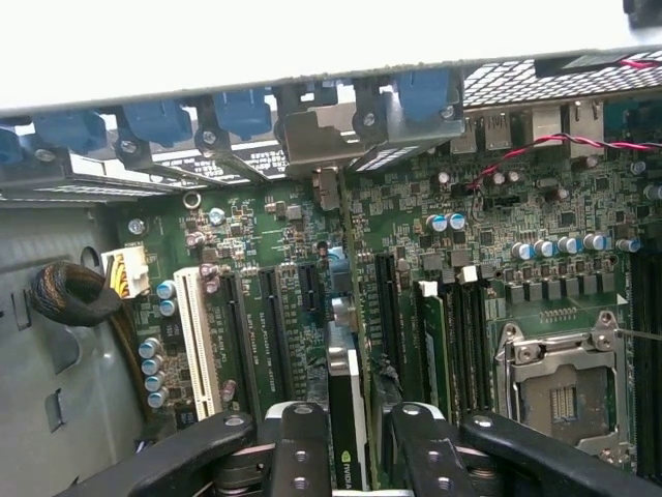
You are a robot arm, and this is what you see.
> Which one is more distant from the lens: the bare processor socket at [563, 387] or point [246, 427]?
the bare processor socket at [563, 387]
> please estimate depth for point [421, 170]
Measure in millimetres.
214 millimetres
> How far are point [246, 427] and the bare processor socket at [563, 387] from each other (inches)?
8.2 inches
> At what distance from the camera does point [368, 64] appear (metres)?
0.064 metres
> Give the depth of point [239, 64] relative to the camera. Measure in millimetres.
63 millimetres
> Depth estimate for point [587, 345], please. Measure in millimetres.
226 millimetres
